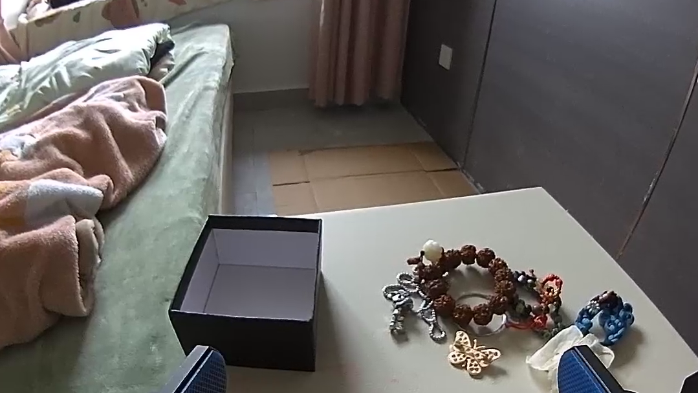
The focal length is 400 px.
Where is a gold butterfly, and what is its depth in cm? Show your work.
Pixel: (467, 353)
Edges: (451, 344), (489, 365)
Size in the image = √((489 - 451)² + (365 - 344)²) = 43 px
True size ≈ 3.5 cm
Depth = focal length · true size / size in the image = 400 · 3.5 / 43 = 32.6 cm
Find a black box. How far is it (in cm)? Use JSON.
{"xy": [248, 289], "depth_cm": 33.7}
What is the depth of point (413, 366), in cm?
29.7
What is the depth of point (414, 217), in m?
0.451
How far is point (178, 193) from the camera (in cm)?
45.1
